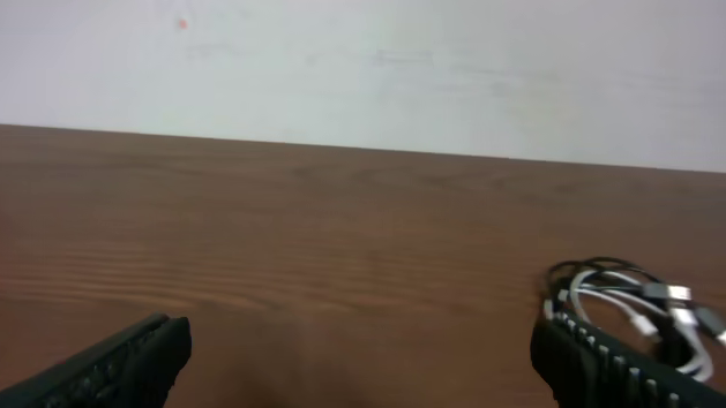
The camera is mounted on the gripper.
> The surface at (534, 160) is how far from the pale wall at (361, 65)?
~13.7 in
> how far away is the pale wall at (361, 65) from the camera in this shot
~21.9 in
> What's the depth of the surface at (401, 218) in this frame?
~17.9 in
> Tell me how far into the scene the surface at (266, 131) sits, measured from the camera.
~23.6 in
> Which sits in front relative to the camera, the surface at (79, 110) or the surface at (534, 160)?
the surface at (79, 110)
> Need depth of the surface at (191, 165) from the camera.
~20.3 in
